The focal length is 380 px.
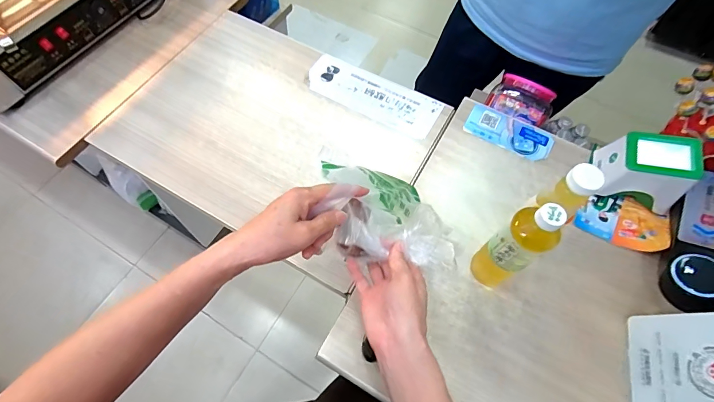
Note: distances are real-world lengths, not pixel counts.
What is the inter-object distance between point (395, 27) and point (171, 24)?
5.524 feet

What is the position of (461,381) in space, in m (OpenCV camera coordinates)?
(0.152, 0.262, 0.559)

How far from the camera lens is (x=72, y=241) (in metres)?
1.675

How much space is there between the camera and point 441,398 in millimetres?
353

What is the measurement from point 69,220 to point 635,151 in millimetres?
2049

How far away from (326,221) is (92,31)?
0.804 m

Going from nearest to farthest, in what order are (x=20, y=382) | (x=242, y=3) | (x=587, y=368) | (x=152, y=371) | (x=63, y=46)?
1. (x=20, y=382)
2. (x=587, y=368)
3. (x=63, y=46)
4. (x=242, y=3)
5. (x=152, y=371)

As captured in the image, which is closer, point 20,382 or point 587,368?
point 20,382

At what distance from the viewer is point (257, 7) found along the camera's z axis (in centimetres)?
104.6

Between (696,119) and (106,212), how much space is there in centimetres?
206.3

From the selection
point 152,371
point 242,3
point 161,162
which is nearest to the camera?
point 161,162

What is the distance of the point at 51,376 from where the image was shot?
312 mm

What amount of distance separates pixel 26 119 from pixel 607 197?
115.1cm

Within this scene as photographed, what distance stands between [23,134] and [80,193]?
1.101 meters

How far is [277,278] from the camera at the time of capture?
1.417 m

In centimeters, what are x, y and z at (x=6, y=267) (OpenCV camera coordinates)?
(-148.5, 28.2, 154.1)

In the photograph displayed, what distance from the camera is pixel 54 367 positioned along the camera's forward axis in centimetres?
31.7

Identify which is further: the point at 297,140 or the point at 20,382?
the point at 297,140

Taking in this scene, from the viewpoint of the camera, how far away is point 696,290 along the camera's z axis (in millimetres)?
593

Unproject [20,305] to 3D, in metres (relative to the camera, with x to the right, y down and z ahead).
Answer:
(-1.436, 0.446, 1.558)

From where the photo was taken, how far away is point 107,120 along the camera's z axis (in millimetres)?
759

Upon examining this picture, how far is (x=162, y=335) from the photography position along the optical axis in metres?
0.352
